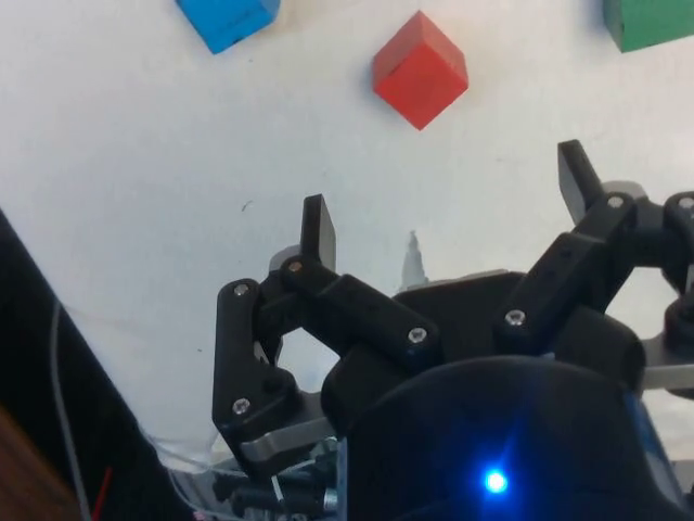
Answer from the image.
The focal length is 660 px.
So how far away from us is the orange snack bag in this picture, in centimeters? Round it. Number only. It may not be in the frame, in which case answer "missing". missing
At which pixel can you see the small red wooden cube, and how far away, in centimeters? It may not be in the frame, in which case answer "missing". (420, 71), 45 centimeters
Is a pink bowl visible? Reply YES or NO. NO
